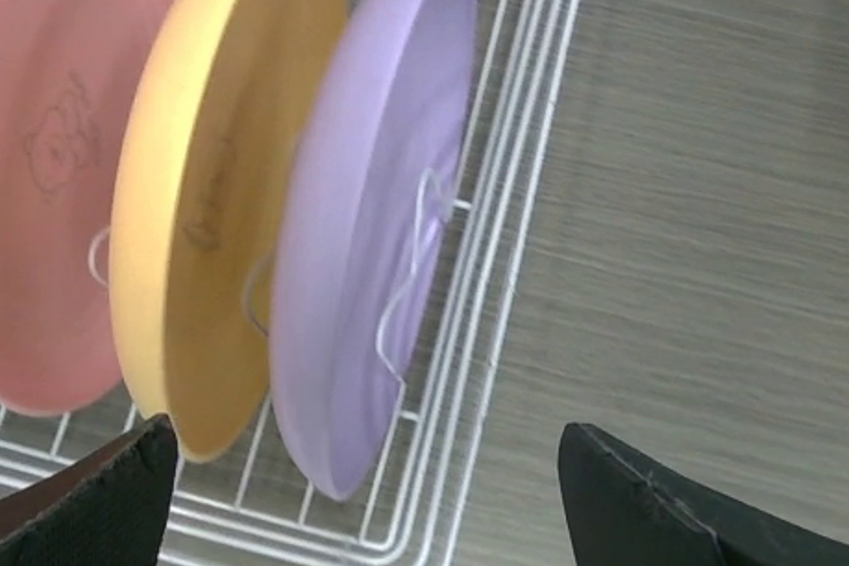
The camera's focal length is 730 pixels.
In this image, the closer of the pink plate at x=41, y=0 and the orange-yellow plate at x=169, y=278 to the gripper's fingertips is the orange-yellow plate.
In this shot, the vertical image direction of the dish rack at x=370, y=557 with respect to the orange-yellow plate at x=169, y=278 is down.
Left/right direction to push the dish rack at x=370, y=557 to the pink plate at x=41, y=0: left.
